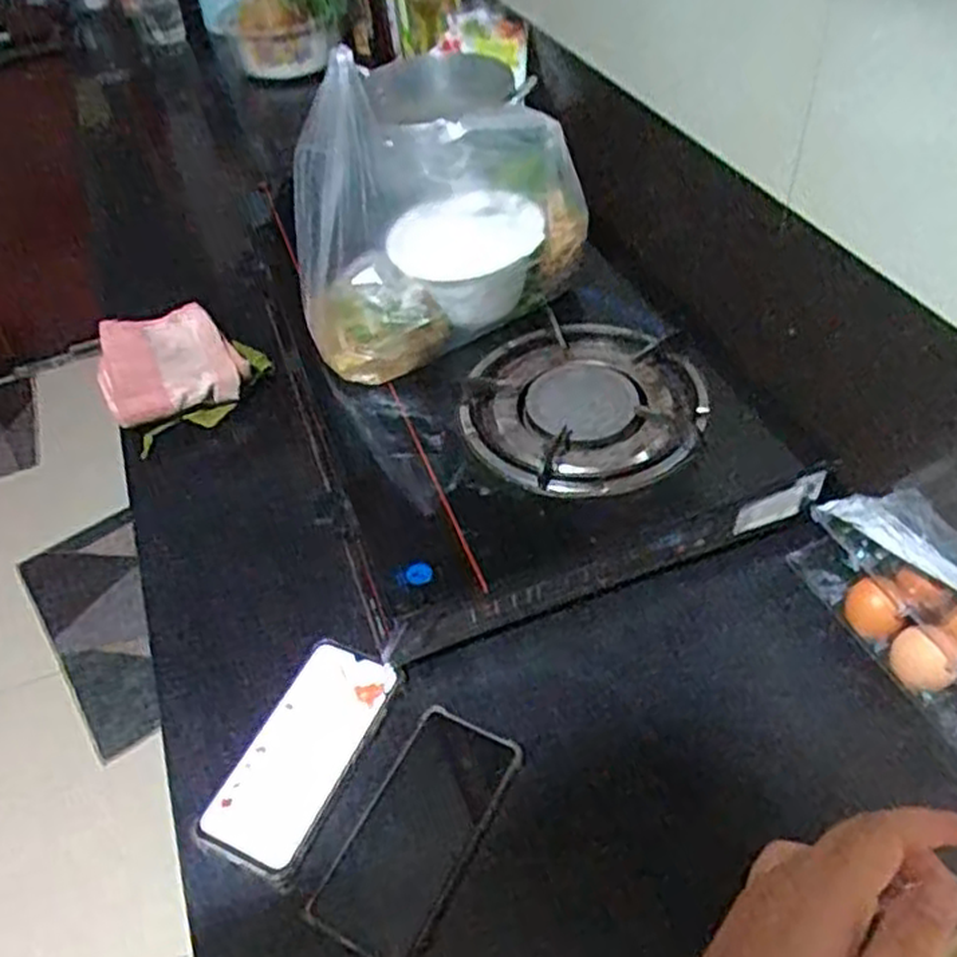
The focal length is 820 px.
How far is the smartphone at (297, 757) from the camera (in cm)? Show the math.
Opposite edges: (356, 653), (238, 857)
Actual size across the line of sight: about 17.0 cm
Apparent size = sqrt((356 - 238)^2 + (857 - 653)^2) = 236 px
Distance = focal length * actual size / apparent size = 820 * 17.0 / 236 = 59.1 cm
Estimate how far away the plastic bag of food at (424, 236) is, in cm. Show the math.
Opposite edges: (347, 48), (347, 382)
Actual size across the line of sight: about 27.9 cm
Apparent size = 382 - 48 = 334 px
Distance = focal length * actual size / apparent size = 820 * 27.9 / 334 = 68.5 cm
